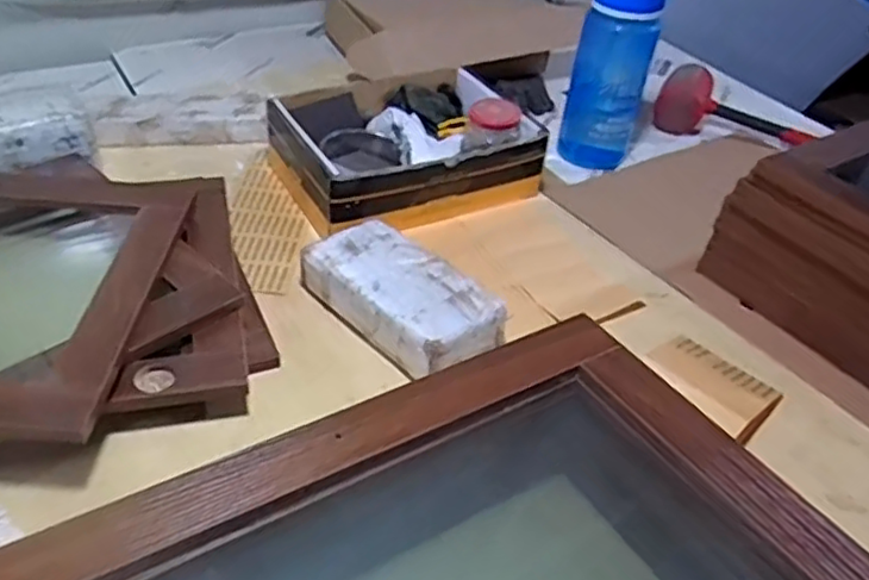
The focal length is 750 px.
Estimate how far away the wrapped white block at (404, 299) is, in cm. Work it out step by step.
Edges: (328, 236), (477, 355)
Real size ≈ 19.7 cm
Size in pixels = √((477 − 328)² + (355 − 236)²) = 191 px
Distance = focal length × real size ÷ size in pixels = 750 × 19.7 ÷ 191 = 77.4 cm
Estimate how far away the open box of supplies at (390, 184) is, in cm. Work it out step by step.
Edges: (278, 174), (548, 132)
Real size ≈ 35.6 cm
Size in pixels = √((548 − 278)² + (174 − 132)²) = 273 px
Distance = focal length × real size ÷ size in pixels = 750 × 35.6 ÷ 273 = 97.8 cm
